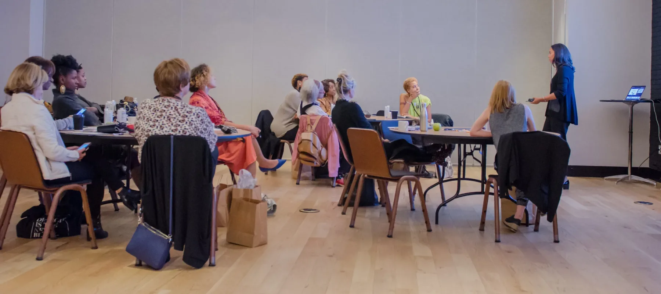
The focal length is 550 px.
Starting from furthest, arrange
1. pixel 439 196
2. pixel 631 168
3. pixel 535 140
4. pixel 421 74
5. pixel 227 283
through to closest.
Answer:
pixel 421 74 > pixel 631 168 > pixel 439 196 > pixel 535 140 > pixel 227 283

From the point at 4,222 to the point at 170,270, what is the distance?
1221 millimetres

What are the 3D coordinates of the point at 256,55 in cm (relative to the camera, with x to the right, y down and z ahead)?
(-119, -146, 884)

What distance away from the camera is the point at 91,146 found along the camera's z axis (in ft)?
11.5

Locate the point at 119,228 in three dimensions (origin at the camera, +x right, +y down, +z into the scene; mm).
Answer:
(-1502, 577, 3928)

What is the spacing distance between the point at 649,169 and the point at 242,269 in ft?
19.0

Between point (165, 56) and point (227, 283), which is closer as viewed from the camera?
point (227, 283)

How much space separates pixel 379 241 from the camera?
12.0 ft

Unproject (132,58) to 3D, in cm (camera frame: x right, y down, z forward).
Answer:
(-326, -145, 909)

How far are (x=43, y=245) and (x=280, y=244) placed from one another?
137 centimetres

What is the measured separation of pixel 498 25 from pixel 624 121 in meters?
2.36

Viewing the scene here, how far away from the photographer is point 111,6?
29.8ft

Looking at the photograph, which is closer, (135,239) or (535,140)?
(135,239)

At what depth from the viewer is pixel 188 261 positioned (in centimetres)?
295

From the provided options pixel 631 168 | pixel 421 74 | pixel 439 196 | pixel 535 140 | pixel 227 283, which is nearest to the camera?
pixel 227 283

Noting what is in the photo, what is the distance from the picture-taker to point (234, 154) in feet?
14.1

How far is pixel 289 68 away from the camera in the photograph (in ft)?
28.8

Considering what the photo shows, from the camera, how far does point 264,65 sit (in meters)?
8.83

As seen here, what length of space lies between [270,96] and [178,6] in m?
2.08

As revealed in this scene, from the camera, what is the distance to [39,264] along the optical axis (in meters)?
3.04

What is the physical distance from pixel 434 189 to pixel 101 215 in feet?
11.0

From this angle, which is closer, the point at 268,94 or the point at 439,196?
the point at 439,196

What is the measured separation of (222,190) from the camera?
12.3 feet
